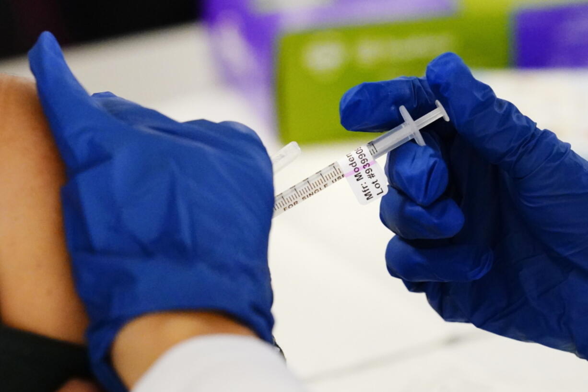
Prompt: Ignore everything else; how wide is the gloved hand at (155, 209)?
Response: 3.4 inches

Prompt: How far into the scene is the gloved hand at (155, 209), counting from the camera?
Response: 12.8 inches

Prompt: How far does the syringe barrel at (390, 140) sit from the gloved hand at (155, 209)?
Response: 5.3 inches

